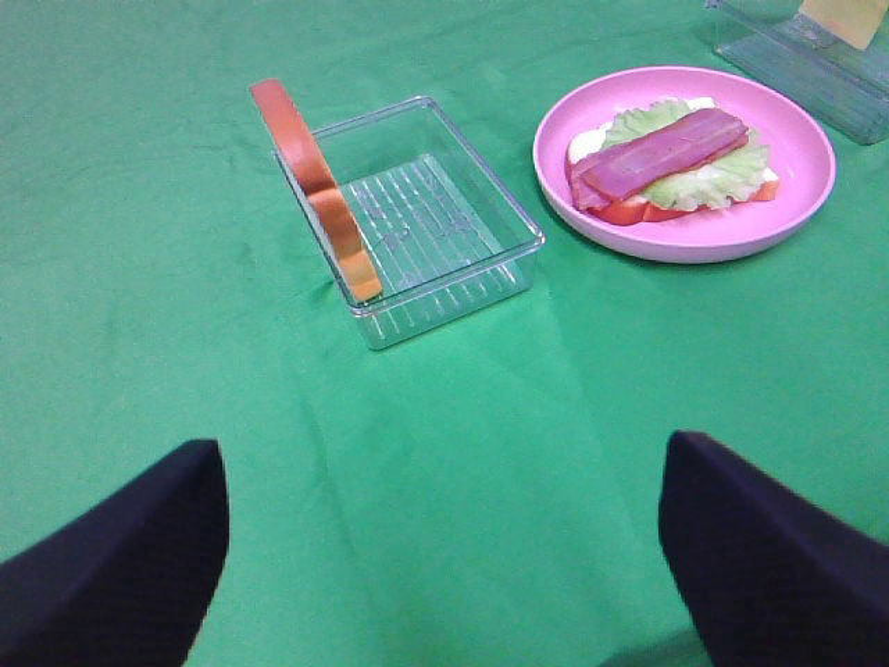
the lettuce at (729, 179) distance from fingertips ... 17.2 inches
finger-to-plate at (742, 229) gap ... 16.9 inches
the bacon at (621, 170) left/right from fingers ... 5.2 inches to the right
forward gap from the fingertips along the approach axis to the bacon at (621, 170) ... 15.2 inches
